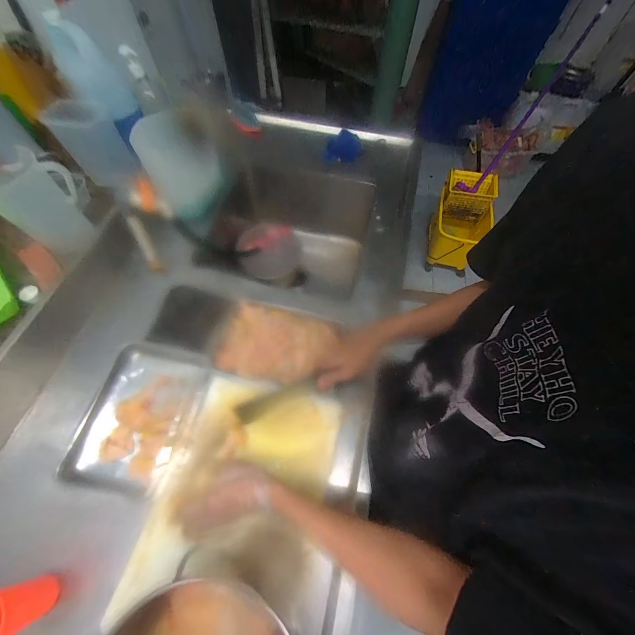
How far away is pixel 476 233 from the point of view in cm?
156.0

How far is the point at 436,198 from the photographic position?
2.309m

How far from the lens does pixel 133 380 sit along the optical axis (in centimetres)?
63.2

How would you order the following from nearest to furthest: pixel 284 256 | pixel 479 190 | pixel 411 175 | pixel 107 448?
1. pixel 107 448
2. pixel 284 256
3. pixel 411 175
4. pixel 479 190

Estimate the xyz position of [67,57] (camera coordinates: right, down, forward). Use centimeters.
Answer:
(-63.5, -66.1, 73.0)

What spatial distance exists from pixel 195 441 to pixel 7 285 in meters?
0.586

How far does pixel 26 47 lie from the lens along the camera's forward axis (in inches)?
33.89

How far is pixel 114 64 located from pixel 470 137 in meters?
2.187

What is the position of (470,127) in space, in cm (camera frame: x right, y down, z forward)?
(108.2, -133.9, 202.7)

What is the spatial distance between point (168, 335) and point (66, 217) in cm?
38.1

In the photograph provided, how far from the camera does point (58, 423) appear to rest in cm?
60.9

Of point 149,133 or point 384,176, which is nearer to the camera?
point 149,133

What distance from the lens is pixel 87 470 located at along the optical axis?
20.72 inches

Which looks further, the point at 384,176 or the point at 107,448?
the point at 384,176

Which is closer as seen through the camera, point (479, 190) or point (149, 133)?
point (149, 133)

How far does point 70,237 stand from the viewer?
728mm

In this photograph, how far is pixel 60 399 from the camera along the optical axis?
24.51 inches

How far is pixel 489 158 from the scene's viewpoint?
1.947 meters

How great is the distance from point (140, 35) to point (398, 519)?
1778 millimetres

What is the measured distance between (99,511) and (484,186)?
6.003 ft

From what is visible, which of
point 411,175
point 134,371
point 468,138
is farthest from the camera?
point 468,138

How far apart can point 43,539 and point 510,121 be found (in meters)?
2.961

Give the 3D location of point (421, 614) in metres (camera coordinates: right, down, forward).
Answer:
(0.104, 0.298, 0.288)
